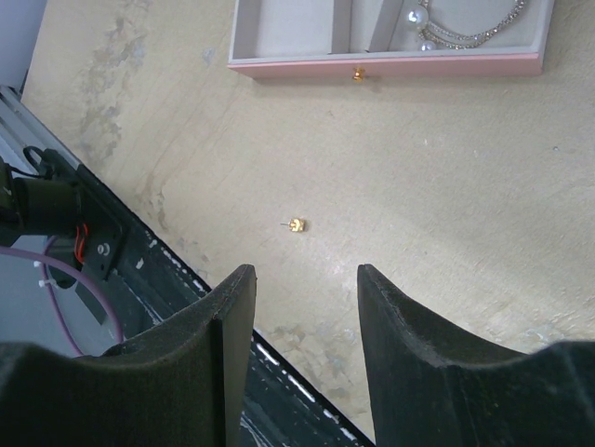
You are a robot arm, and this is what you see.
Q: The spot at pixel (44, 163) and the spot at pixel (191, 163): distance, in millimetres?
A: Approx. 256 millimetres
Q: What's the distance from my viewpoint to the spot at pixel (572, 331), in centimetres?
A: Approx. 21.5 centimetres
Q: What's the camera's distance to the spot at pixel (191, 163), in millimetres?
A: Approx. 387 millimetres
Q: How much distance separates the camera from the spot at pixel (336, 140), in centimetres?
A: Approx. 30.0 centimetres
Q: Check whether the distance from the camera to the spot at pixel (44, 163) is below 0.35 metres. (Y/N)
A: N
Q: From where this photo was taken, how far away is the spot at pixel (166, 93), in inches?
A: Approx. 16.2 inches
